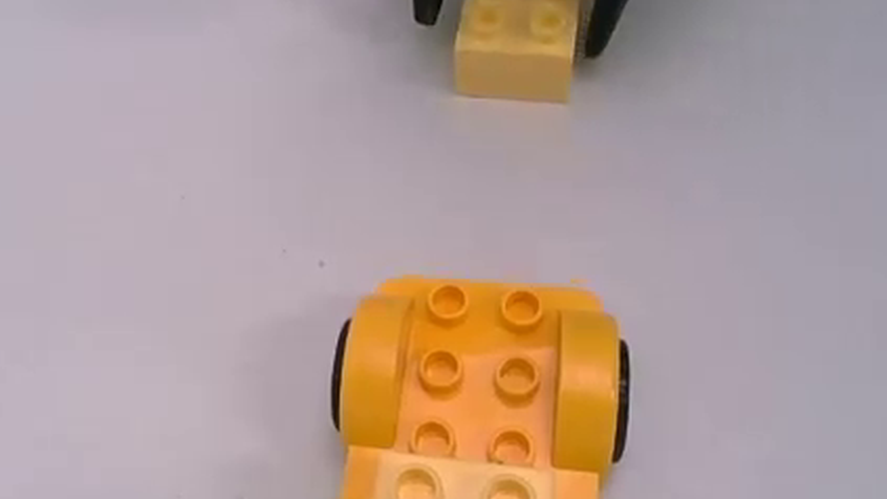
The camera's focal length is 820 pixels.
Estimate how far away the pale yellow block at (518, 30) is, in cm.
21.9
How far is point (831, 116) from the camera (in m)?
0.219
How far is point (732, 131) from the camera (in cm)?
22.0
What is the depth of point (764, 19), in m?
0.238
